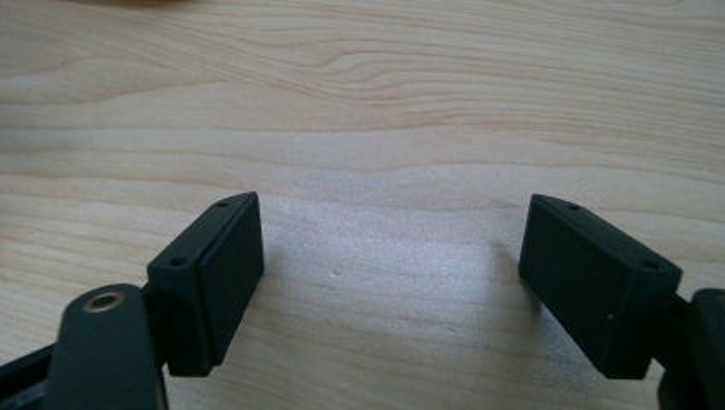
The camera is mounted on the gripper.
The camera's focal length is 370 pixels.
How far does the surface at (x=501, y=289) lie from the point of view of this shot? 10.0 cm from the camera.
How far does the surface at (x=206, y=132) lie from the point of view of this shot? 12.5 cm from the camera.
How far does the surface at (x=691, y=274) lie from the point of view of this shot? 10.2 cm from the camera.
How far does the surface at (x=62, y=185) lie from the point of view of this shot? 11.5 cm from the camera.
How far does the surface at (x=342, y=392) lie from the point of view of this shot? 8.8 cm from the camera.
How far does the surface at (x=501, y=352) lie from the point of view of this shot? 9.2 cm from the camera.
